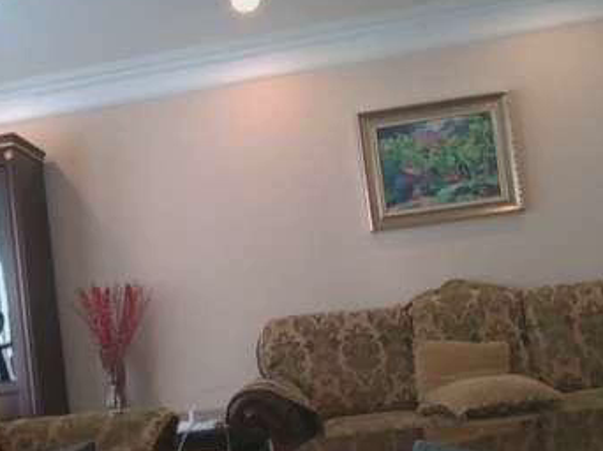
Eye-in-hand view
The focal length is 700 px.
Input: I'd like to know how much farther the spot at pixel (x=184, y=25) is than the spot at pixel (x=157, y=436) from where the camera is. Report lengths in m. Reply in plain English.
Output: by 1.43 m
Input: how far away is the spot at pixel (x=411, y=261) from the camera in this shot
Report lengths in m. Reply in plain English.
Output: Roughly 3.75 m from the viewpoint.
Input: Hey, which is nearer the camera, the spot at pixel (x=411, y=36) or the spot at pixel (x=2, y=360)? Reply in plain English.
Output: The spot at pixel (x=2, y=360), by the look of it.
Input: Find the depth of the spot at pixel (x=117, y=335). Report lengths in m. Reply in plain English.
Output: 3.59 m from the camera.
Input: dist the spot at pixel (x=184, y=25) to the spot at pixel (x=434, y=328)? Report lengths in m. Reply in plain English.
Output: Around 1.99 m.
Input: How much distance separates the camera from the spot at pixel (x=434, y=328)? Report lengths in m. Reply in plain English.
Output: That's 3.41 m.
